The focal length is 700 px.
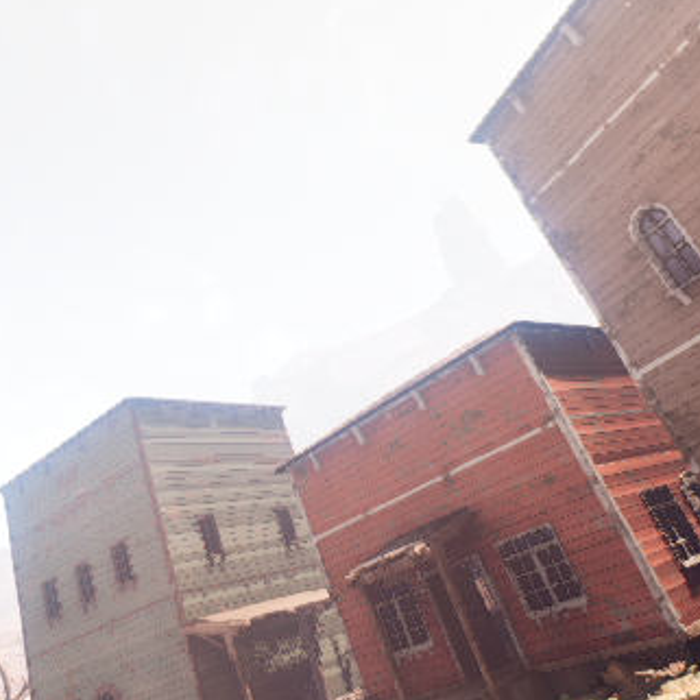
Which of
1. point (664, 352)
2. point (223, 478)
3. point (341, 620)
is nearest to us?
point (664, 352)

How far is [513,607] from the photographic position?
16.2 m

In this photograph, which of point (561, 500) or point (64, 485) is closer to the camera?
point (561, 500)

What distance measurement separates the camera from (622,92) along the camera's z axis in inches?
521

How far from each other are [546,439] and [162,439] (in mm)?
12638

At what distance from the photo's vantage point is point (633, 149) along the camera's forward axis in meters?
13.3

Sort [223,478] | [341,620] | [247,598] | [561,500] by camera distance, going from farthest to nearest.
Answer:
[223,478], [247,598], [341,620], [561,500]

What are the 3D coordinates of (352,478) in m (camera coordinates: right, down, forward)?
(-0.16, 3.27, 19.08)

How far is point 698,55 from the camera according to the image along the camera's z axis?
12.0m

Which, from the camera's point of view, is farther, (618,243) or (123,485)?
(123,485)

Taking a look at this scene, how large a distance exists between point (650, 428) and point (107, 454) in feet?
51.7

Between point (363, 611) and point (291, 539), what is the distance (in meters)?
7.92

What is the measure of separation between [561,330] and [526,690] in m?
7.59

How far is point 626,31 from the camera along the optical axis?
1292 centimetres

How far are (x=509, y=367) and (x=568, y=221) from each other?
3.37 m

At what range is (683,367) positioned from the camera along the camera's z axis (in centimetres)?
1346

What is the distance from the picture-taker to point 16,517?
25.4 meters

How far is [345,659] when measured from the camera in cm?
2546

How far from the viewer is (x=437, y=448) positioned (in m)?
17.4

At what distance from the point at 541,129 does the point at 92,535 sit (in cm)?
1831

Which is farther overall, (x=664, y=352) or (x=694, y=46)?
(x=664, y=352)

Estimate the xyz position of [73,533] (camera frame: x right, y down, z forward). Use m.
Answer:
(-9.65, 6.27, 23.45)

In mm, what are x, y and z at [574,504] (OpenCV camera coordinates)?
(4193, 2942, 15348)
